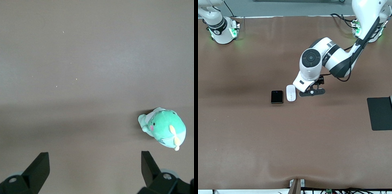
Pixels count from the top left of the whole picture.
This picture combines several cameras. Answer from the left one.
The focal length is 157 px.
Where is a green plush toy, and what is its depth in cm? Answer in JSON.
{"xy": [163, 129], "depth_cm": 43.8}
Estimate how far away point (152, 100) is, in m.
0.606
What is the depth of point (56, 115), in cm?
60.9
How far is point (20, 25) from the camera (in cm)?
56.5
